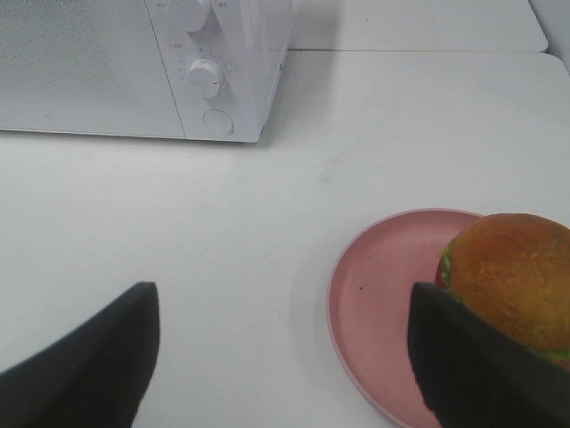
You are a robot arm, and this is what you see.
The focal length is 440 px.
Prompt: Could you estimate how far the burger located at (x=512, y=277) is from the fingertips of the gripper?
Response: 0.240 m

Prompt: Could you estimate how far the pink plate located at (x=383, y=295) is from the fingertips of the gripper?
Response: 0.299 m

